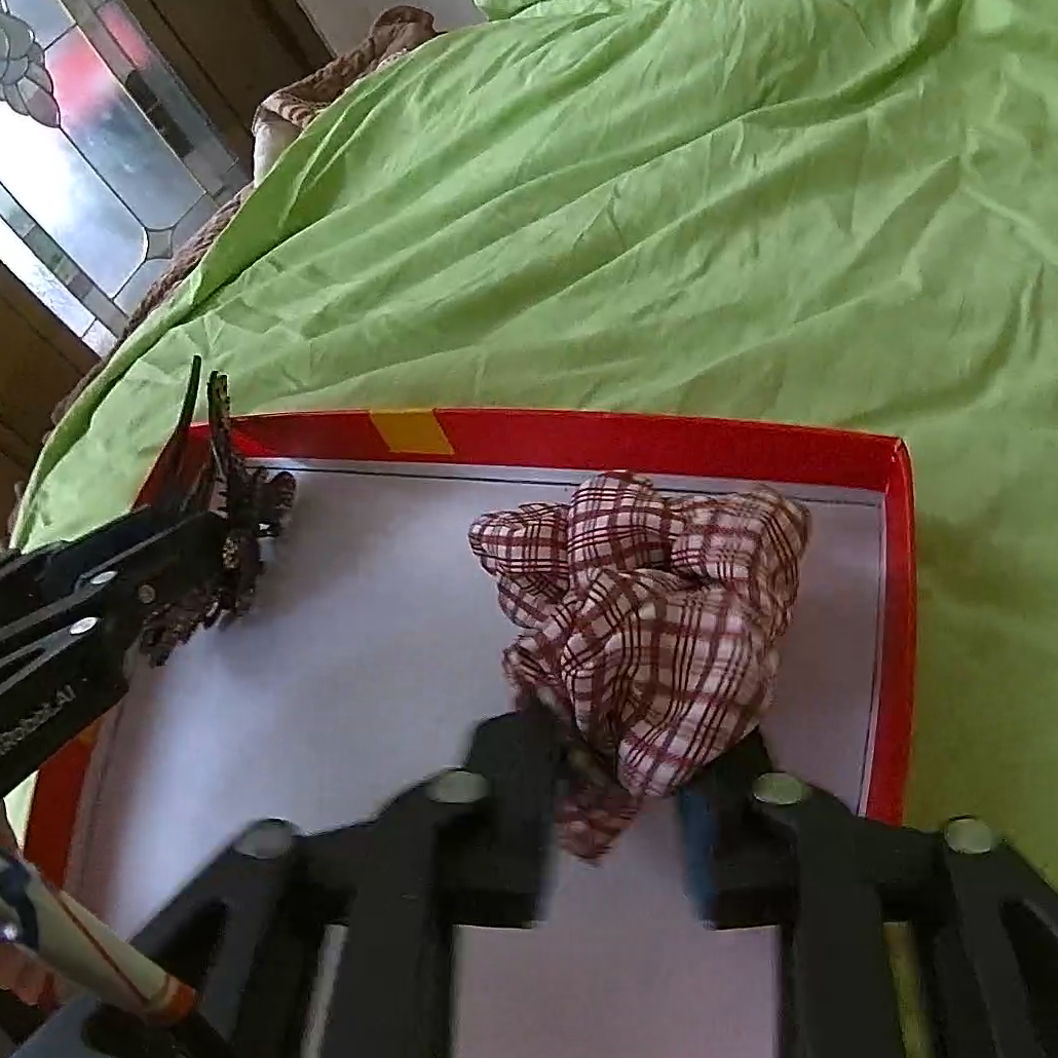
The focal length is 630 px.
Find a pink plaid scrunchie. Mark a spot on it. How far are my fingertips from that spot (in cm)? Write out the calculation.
Where the fingertips would meet: at (616, 675), depth ≈ 12.9 cm
Pink plaid scrunchie: at (651, 607), depth ≈ 10.2 cm
Ahead = object depth - fingertip depth = 10.2 - 12.9 = -2.7 cm
Right of the fingertips ≈ 0.6 cm
Down from the fingertips ≈ -1.9 cm
Total distance = sqrt(ahead^2 + right^2 + down^2) = sqrt((-2.7)^2 + 0.6^2 + (-1.9)^2) = 3.4 cm
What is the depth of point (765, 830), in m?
0.08
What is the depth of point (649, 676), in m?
0.10
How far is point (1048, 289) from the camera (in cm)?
16.8
